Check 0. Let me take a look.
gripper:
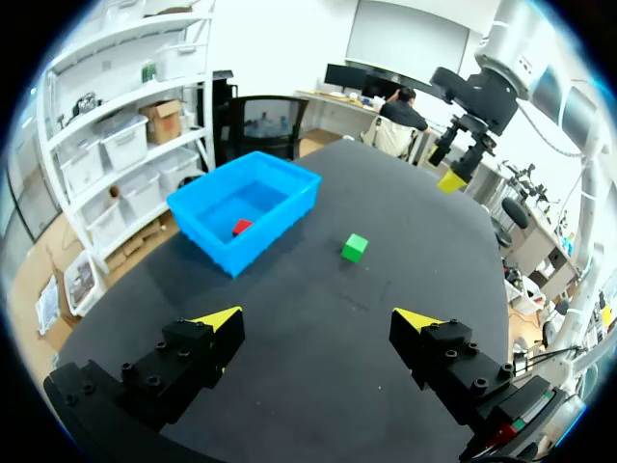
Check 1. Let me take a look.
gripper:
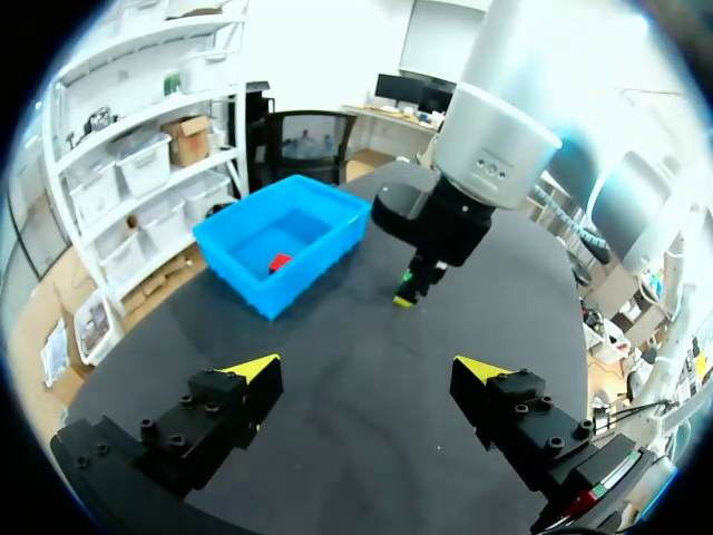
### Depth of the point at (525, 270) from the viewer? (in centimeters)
45.1 centimetres

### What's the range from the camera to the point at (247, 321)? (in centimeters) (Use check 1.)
26.2 centimetres

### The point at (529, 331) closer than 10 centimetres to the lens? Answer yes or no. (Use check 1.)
No

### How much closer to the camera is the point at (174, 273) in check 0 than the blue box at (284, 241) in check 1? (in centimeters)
12.3 centimetres

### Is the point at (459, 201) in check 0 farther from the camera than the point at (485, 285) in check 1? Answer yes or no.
Yes

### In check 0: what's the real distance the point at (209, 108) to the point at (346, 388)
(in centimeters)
152.7 centimetres

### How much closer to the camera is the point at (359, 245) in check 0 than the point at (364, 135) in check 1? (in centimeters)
266.3 centimetres

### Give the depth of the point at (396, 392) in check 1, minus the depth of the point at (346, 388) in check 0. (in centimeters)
4.5 centimetres

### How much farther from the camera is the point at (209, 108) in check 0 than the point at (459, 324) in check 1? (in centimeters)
70.8 centimetres

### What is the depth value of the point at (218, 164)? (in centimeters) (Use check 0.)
137.3 centimetres

